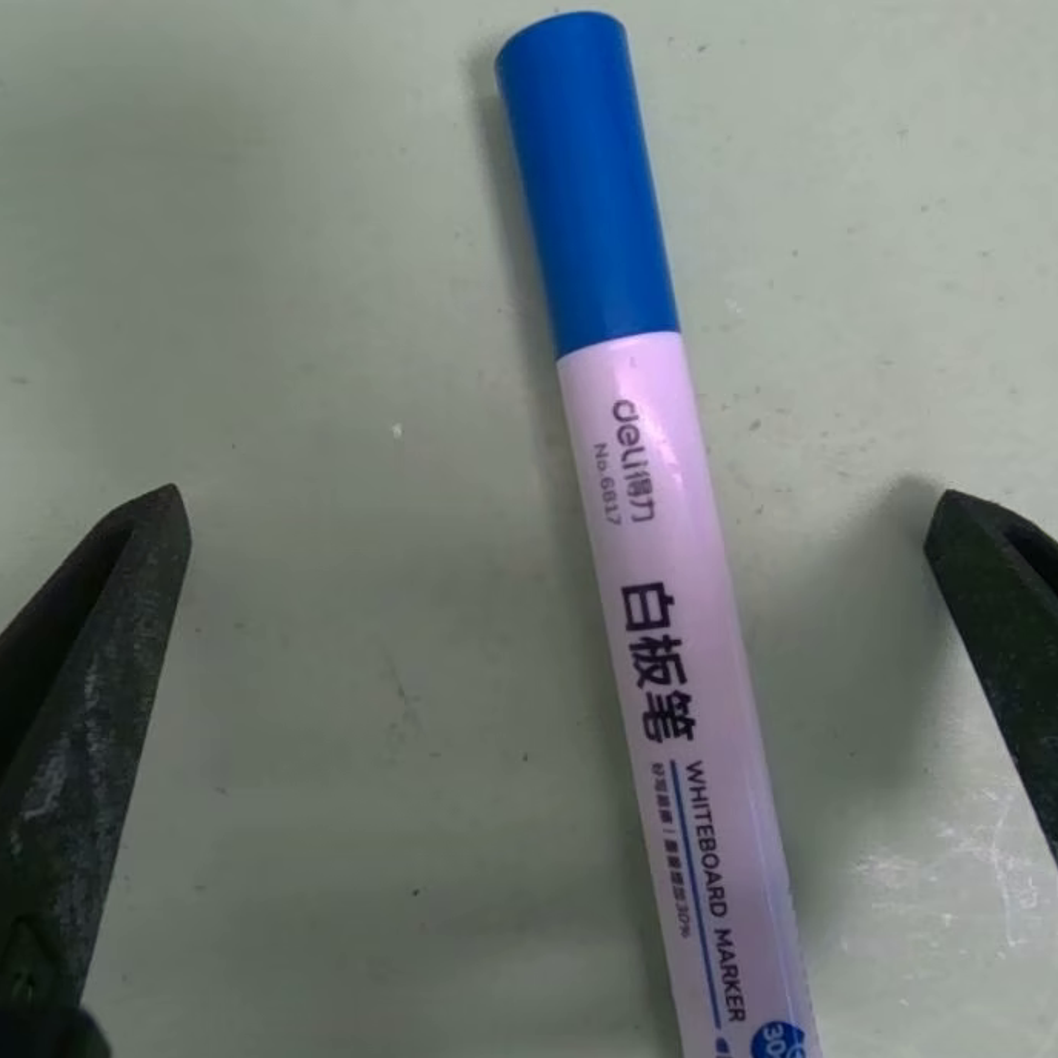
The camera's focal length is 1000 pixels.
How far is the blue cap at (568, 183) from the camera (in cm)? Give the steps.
True size ~ 1.4 cm
Endpoints: (525, 193), (647, 167)
Size in pixels = sqrt((647 - 525)**2 + (193 - 167)**2) = 125 px
Distance from the camera = focal length * true size / size in pixels = 1000 * 1.4 / 125 = 11.2 cm
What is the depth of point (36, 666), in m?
0.091
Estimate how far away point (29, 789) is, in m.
0.077
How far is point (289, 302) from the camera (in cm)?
12.9
